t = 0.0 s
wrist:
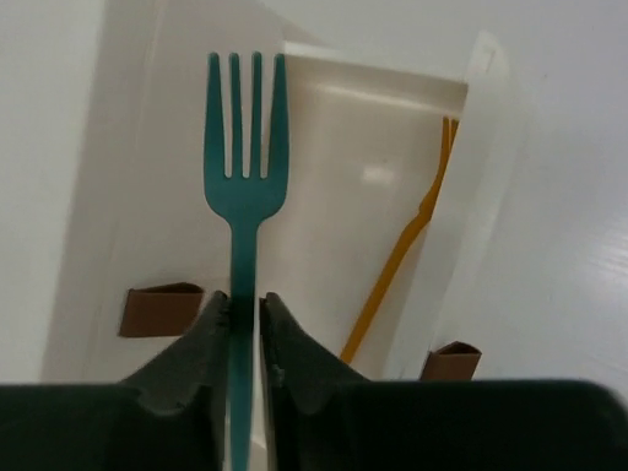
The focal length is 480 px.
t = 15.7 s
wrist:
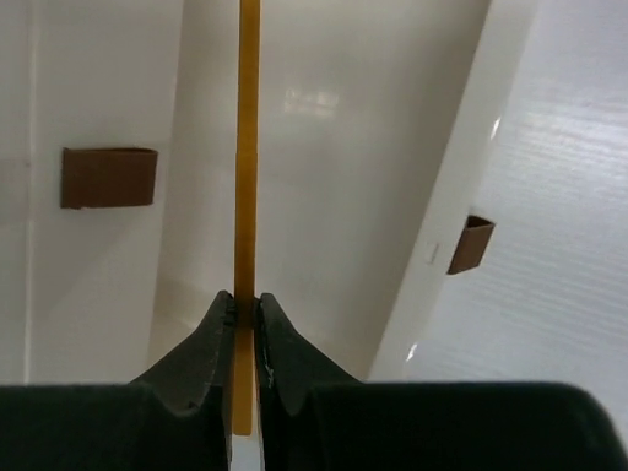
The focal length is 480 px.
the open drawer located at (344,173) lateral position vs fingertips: 5.3 cm right.
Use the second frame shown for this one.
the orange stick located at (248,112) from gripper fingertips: 5.8 cm.
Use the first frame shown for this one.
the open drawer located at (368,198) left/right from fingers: 7.6 cm right.
